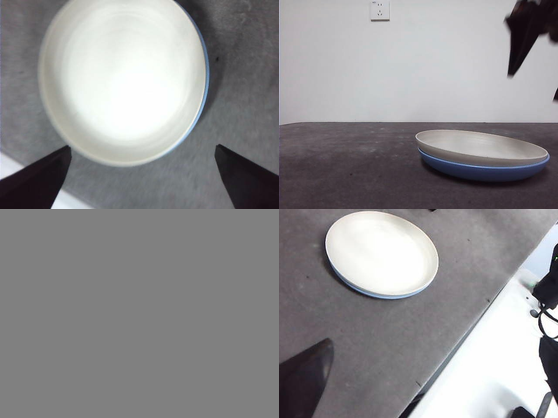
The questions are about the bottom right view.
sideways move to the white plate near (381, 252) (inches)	4 to the left
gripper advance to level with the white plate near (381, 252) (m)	0.41
